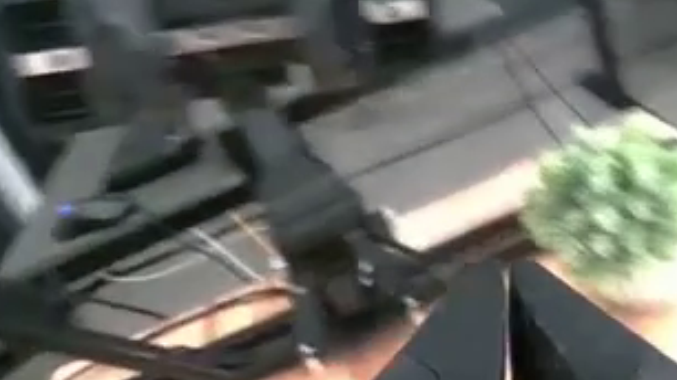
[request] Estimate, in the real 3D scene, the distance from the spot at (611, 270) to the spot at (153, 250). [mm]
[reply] Roughly 725mm.
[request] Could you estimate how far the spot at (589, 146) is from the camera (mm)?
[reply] Roughly 551mm.
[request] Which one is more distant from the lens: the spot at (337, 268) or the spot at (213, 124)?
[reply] The spot at (213, 124).
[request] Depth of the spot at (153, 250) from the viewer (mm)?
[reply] Roughly 1076mm.
